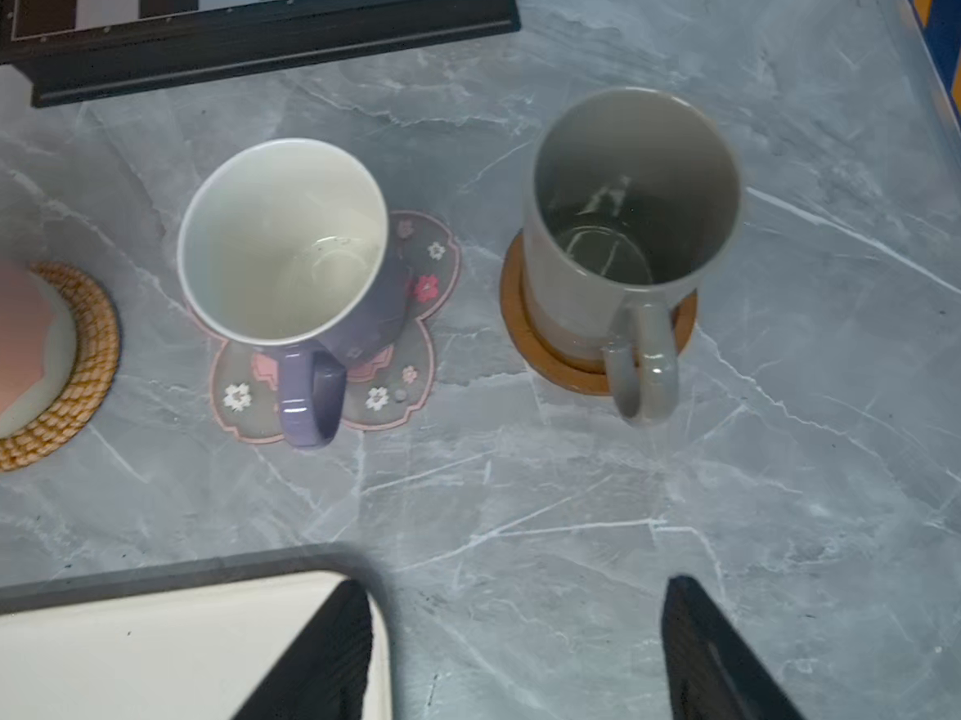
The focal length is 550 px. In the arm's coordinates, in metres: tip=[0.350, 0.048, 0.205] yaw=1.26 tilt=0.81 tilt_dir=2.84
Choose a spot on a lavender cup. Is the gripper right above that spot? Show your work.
Lavender cup: at (291, 263)
Where the gripper would land: (513, 536)
Error right in the picture ~ -0.123 m
Error up in the picture ~ 0.135 m
Picture right, in the arm's axes = (cos(yaw), sin(yaw)) = (cos(1.26), sin(1.26)) = (0.306, 0.952)
Picture up, in the arm's axes = (-sin(yaw), cos(yaw)) = (-0.952, 0.306)
Move = error right * picture right + error up * picture up = -0.123 * (0.306, 0.952) + 0.135 * (-0.952, 0.306) = (-0.166, -0.076) m
Goal = tip + move = (0.350, 0.048) + (-0.166, -0.076) = (0.184, -0.028) m
Length of the move = sqrt((-0.166)**2 + (-0.076)**2) = 0.183 m
Lined up (within 0.02 m)? 0.183 >= 0.02, so no
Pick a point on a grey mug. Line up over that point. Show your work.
Grey mug: at (635, 181)
Where the gripper would land: (513, 536)
Error right in the picture ~ 0.059 m
Error up in the picture ~ 0.150 m
Picture right, in the arm's axes = (cos(yaw), sin(yaw)) = (cos(1.26), sin(1.26)) = (0.306, 0.952)
Picture up, in the arm's axes = (-sin(yaw), cos(yaw)) = (-0.952, 0.306)
Move = error right * picture right + error up * picture up = 0.059 * (0.306, 0.952) + 0.150 * (-0.952, 0.306) = (-0.125, 0.102) m
Goal = tip + move = (0.350, 0.048) + (-0.125, 0.102) = (0.225, 0.150) m
Length of the move = sqrt((-0.125)**2 + 0.102**2) = 0.161 m
Lined up to begin with (within 0.02 m)? 0.161 >= 0.02, so no
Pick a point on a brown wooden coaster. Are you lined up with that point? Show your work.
Brown wooden coaster: at (7, 454)
Where the gripper would land: (513, 536)
Error right in the picture ~ -0.260 m
Error up in the picture ~ 0.040 m
Picture right, in the arm's axes = (cos(yaw), sin(yaw)) = (cos(1.26), sin(1.26)) = (0.306, 0.952)
Picture up, in the arm's axes = (-sin(yaw), cos(yaw)) = (-0.952, 0.306)
Move = error right * picture right + error up * picture up = -0.260 * (0.306, 0.952) + 0.040 * (-0.952, 0.306) = (-0.118, -0.235) m
Goal = tip + move = (0.350, 0.048) + (-0.118, -0.235) = (0.232, -0.187) m
Length of the move = sqrt((-0.118)**2 + (-0.235)**2) = 0.263 m
Lined up (within 0.02 m)? 0.263 >= 0.02, so no
